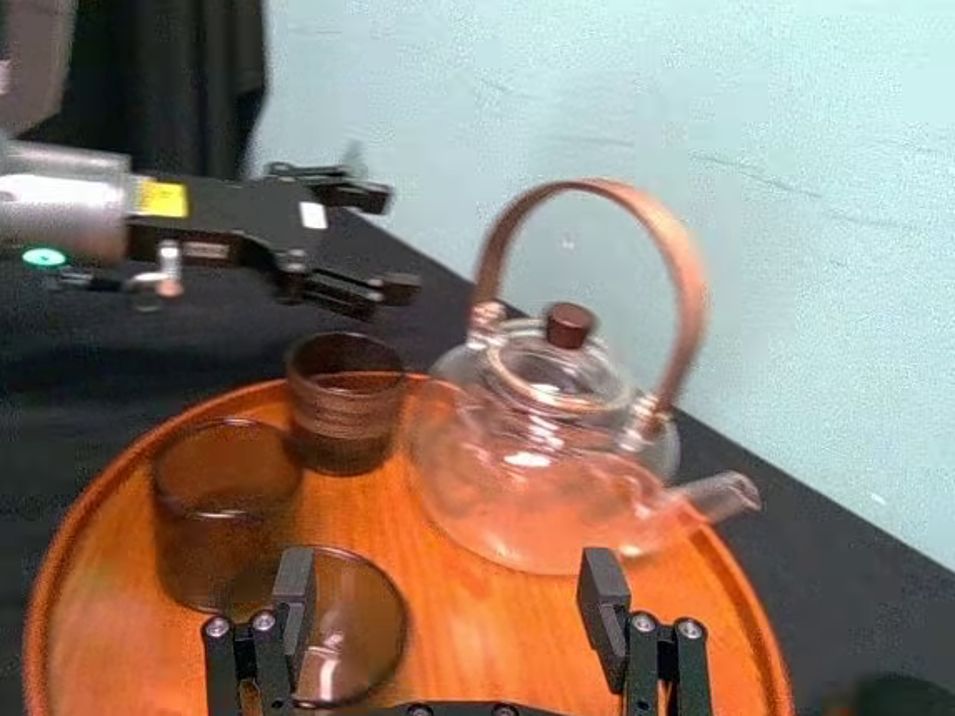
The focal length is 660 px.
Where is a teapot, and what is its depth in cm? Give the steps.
Position in the image: (542, 453)
Edge pixels: (410, 415), (696, 345)
Span in pixels = sqrt((696 - 410)^2 + (415 - 345)^2) = 294 px
True span: about 14.7 cm
Distance from the camera = focal length * true span / span in pixels = 660 * 14.7 / 294 = 33.0 cm
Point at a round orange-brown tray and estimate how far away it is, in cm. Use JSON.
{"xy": [497, 635], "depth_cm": 29.7}
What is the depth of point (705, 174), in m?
0.47
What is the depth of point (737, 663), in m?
0.30
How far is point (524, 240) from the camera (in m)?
0.62
